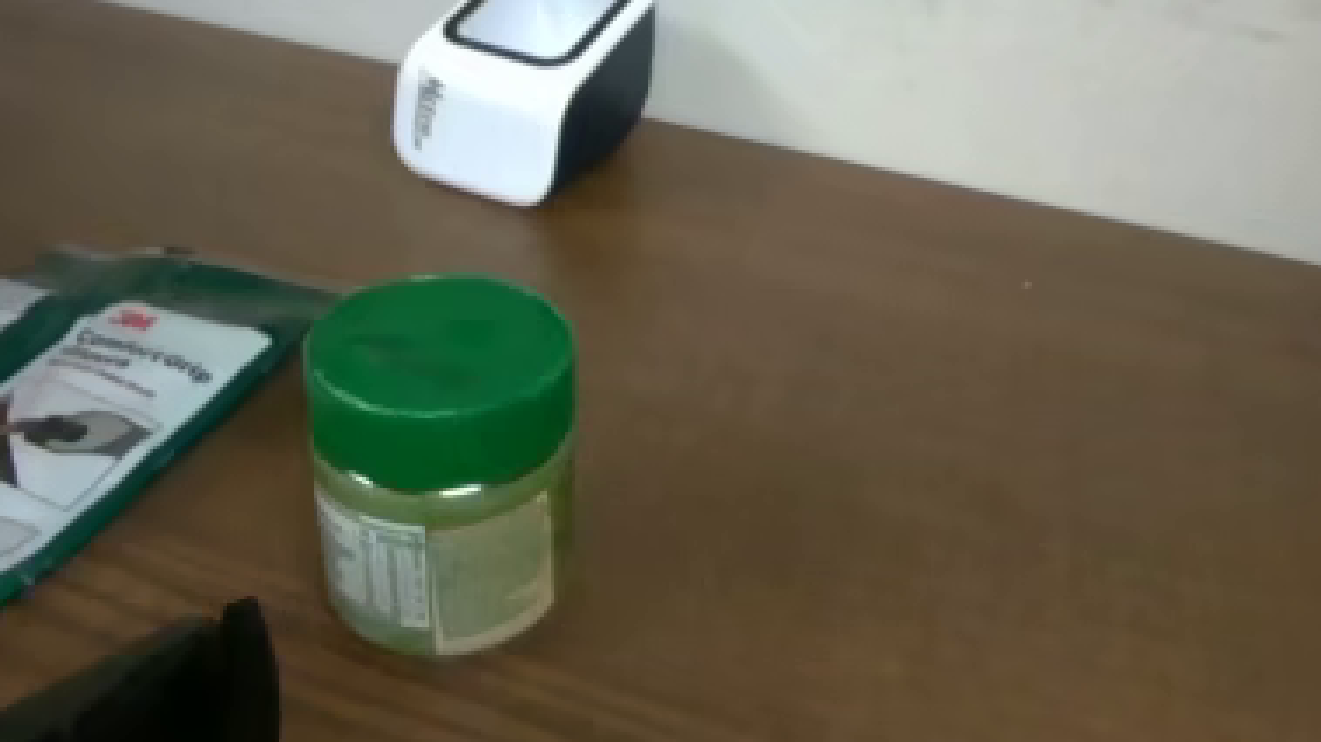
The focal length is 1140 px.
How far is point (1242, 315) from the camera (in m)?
0.536
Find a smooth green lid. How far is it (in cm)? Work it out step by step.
Location: (440, 353)
Opposite edges: (308, 383), (573, 383)
Apparent size = 573 − 308 = 265 px
Physical size ≈ 6.2 cm
Distance = focal length × physical size ÷ apparent size = 1140 × 6.2 ÷ 265 = 26.7 cm
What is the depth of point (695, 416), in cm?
41.3
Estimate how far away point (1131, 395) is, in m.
0.464
